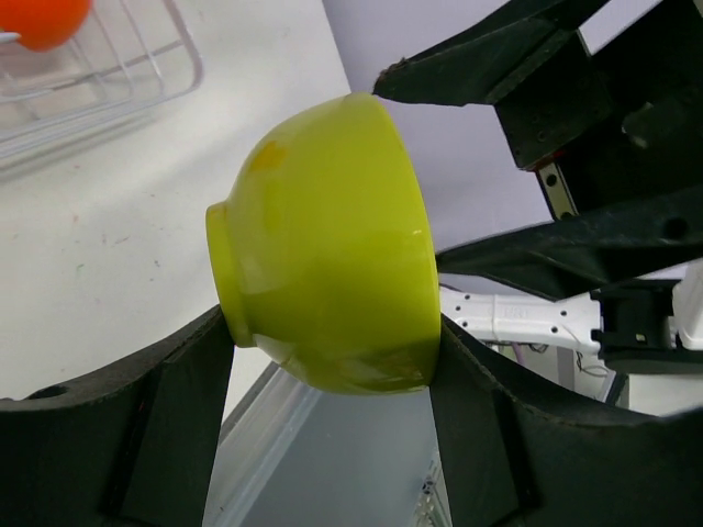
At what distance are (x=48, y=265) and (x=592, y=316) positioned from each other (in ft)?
1.714

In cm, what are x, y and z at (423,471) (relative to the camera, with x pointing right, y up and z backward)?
(15.4, -42.9, -89.2)

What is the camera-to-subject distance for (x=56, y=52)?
0.332 meters

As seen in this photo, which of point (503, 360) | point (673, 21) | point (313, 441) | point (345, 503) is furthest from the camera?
point (345, 503)

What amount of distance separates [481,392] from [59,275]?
0.349 m

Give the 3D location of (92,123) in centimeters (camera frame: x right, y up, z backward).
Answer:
(-21.3, 11.9, -35.3)

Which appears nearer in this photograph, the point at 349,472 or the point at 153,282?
the point at 153,282

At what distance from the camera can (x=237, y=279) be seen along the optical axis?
12.4 centimetres

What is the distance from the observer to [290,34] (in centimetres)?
58.3

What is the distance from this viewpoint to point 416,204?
0.365 ft

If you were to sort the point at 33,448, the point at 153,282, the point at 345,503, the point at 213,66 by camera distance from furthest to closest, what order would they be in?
the point at 345,503 > the point at 213,66 > the point at 153,282 > the point at 33,448

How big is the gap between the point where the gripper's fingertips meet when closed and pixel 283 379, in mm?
416

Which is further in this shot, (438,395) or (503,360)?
(438,395)

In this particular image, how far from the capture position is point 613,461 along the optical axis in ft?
0.154

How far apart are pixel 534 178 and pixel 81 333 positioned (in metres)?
0.666

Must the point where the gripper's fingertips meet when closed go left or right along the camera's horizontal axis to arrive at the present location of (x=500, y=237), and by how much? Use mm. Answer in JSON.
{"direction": "right", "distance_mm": 59}

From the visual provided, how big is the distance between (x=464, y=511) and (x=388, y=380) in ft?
0.128

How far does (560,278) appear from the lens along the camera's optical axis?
18.2cm

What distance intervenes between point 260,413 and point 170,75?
0.375 m

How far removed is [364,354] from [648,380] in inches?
42.16

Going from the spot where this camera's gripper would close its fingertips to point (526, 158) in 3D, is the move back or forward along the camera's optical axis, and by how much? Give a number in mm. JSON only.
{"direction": "forward", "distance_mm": 61}

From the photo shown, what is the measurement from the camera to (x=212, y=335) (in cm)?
12.0

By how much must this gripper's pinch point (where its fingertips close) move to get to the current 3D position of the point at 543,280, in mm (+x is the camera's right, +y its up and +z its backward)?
(89, 12, -34)

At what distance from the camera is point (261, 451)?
49.8 centimetres

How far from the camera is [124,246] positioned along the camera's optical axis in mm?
373

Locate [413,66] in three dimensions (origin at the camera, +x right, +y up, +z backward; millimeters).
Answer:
(26, 80, -172)
